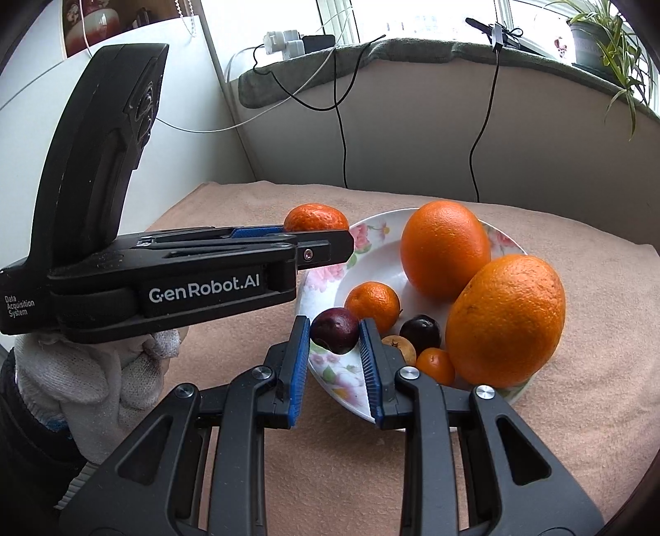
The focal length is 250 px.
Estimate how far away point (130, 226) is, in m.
0.340
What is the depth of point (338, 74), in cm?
33.3
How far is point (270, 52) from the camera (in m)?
0.374
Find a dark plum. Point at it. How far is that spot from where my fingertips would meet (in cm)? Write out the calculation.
Where the fingertips would meet: pixel (333, 330), depth ≈ 12.9 cm
Dark plum: pixel (334, 330), depth ≈ 11.0 cm
Forward = object depth - fingertip depth = 11.0 - 12.9 = -1.9 cm
Right of the fingertips ≈ 0.0 cm
Down from the fingertips ≈ -0.6 cm
Distance = sqrt(forward^2 + right^2 + down^2) = sqrt((-1.9)^2 + 0.0^2 + (-0.6)^2) = 2.0 cm
